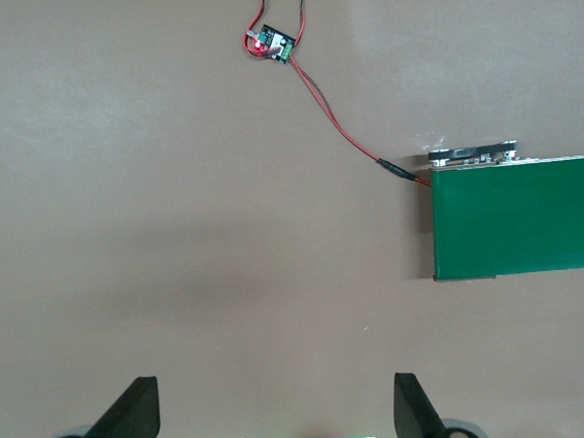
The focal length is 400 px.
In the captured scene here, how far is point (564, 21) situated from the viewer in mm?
524

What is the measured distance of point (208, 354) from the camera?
2.193 feet

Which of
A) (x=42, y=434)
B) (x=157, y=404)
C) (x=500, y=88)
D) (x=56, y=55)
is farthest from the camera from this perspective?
(x=42, y=434)

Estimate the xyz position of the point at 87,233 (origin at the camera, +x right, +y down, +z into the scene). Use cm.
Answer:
(-32.6, 2.3, 64.1)

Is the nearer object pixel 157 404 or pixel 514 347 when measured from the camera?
pixel 157 404

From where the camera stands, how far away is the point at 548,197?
0.50 meters

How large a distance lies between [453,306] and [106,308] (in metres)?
0.57

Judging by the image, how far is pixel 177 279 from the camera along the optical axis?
64.5 cm

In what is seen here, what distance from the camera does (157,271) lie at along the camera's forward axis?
2.116 feet

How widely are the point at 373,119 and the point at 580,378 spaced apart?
0.54 meters

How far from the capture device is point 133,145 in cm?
60.7

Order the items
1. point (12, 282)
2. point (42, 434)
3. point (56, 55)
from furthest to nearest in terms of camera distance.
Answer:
point (42, 434), point (12, 282), point (56, 55)

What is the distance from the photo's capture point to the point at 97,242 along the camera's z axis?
2.109ft

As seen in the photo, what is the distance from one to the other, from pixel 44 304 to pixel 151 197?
273 millimetres

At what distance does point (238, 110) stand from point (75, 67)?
0.24 meters

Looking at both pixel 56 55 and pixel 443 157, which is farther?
pixel 56 55

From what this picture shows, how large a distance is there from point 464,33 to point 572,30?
0.14 metres

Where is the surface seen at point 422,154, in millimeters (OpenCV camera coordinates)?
(189, -93, 574)

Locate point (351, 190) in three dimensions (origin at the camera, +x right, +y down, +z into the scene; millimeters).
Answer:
(89, -42, 594)

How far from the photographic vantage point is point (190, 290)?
2.123ft

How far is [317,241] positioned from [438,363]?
11.25 inches

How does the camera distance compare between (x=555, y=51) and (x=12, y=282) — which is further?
(x=12, y=282)

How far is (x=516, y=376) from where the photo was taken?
0.63 m
